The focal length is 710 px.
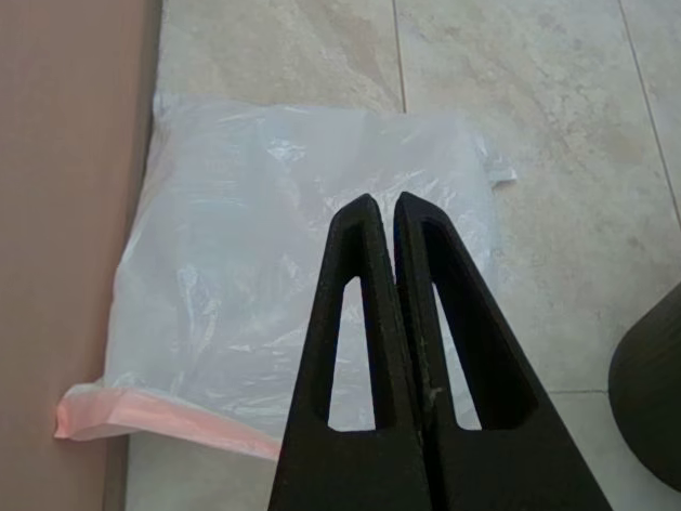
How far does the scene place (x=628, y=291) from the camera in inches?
30.88

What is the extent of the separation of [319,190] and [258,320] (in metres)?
0.18

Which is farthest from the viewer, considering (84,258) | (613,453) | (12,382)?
(613,453)

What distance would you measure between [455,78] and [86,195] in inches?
20.86

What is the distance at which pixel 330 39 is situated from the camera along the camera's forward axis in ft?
3.00

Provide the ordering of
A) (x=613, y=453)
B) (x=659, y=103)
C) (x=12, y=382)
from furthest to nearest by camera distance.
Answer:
(x=659, y=103)
(x=613, y=453)
(x=12, y=382)

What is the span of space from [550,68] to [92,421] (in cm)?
72.8

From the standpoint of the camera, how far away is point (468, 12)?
94.8 cm

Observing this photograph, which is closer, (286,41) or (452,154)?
(452,154)

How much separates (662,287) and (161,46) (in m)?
0.67

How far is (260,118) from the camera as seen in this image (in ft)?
2.48

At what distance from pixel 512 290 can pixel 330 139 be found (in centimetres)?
26.0

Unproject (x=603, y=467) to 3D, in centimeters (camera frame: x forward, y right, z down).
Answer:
(70.8, 26.3, 21.2)

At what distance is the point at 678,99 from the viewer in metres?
0.90

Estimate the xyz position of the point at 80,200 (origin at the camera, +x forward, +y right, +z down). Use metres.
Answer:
(0.525, -0.197, -0.041)

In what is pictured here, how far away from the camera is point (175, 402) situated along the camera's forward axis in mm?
455

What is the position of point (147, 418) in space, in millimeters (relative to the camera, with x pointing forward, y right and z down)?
(438, -121, 102)

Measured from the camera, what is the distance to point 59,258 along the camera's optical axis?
468 mm

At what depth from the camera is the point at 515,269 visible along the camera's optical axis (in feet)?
2.59

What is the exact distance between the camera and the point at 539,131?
34.30 inches

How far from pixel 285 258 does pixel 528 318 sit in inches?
11.44

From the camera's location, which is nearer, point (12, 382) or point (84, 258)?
point (12, 382)

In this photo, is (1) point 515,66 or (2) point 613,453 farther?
(1) point 515,66
